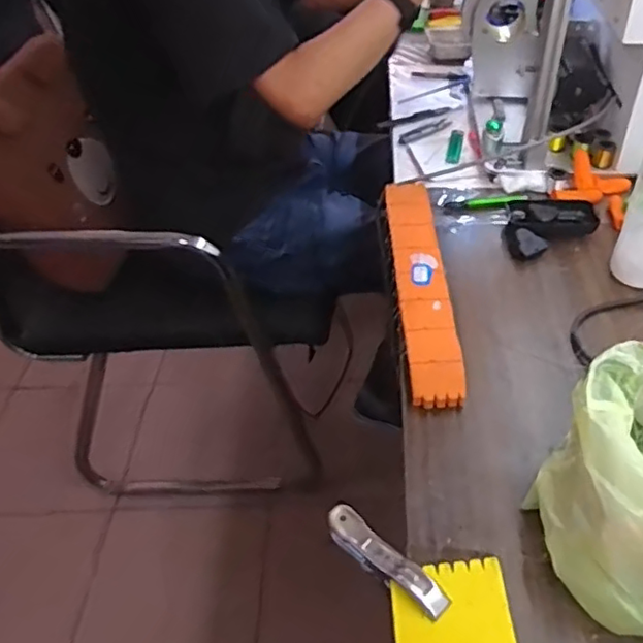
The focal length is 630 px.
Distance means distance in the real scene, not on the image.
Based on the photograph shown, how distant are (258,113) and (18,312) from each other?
0.455 meters

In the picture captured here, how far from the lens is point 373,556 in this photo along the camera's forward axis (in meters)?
0.469

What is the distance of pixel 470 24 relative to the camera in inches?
33.68

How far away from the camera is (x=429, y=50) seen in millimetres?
1103

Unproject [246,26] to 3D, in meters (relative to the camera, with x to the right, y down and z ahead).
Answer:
(-0.089, -0.378, 0.821)

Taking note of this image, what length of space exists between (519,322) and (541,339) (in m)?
0.030

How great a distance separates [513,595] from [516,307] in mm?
308

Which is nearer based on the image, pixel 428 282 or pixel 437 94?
pixel 428 282

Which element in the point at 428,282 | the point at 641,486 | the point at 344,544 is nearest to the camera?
the point at 641,486

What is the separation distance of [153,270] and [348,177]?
365 mm

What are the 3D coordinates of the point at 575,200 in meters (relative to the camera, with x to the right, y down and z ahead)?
(0.318, -0.151, 0.739)

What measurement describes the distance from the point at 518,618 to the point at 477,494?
0.331 feet

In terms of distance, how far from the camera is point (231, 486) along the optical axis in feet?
4.180

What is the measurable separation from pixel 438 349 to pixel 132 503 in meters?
0.893

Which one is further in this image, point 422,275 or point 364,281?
point 364,281

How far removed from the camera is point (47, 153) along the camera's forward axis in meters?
0.958

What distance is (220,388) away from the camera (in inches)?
63.51

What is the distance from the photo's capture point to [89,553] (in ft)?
4.163

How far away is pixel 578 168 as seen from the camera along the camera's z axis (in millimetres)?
772

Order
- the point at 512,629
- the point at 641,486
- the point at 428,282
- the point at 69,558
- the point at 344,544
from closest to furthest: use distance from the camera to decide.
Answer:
the point at 641,486
the point at 512,629
the point at 344,544
the point at 428,282
the point at 69,558

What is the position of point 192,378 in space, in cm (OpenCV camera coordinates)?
(-29.1, 13.3, 158.1)

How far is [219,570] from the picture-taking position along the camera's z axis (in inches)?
48.88

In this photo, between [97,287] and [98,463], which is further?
[98,463]
